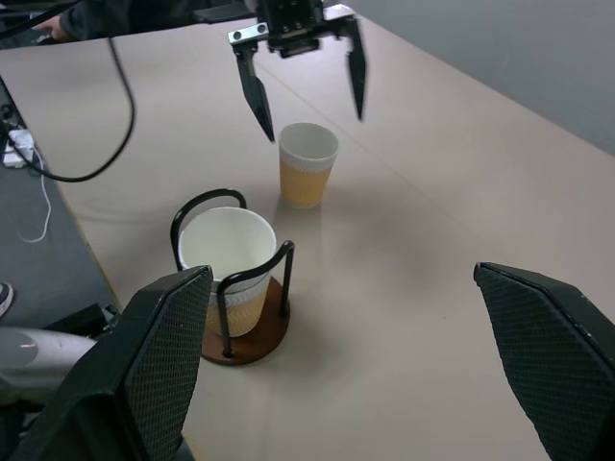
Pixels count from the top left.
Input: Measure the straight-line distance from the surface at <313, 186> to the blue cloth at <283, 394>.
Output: I don't see a blue cloth.
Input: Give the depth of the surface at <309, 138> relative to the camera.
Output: 44.2 cm
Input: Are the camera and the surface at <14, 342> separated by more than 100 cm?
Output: No
